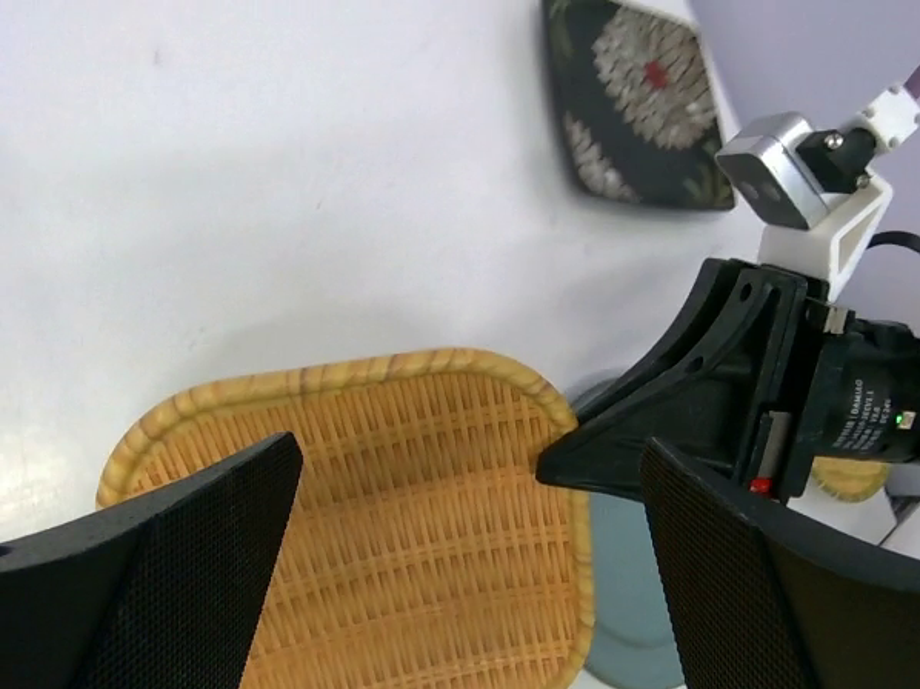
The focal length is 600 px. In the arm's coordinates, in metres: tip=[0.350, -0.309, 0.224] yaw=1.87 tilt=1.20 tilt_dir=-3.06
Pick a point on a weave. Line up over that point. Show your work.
Weave: at (371, 539)
Spot straight below the gripper: (334, 479)
Offset right in the image ≈ 0.021 m
Offset up in the image ≈ -0.024 m
Image right, in the arm's axes = (cos(yaw), sin(yaw)) = (cos(1.87), sin(1.87)) = (-0.295, 0.956)
Image up, in the arm's axes = (-sin(yaw), cos(yaw)) = (-0.956, -0.295)
Move = offset right × image right + offset up × image up = 0.021 × (-0.295, 0.956) + (-0.024) × (-0.956, -0.295) = (0.017, 0.027) m
Target = tip + move = (0.350, -0.309) + (0.017, 0.027) = (0.367, -0.282) m
Distance to move = √(0.017² + 0.027²) = 0.032 m
Lined up before moving (within 0.02 m)? 0.032 ≥ 0.02, so no
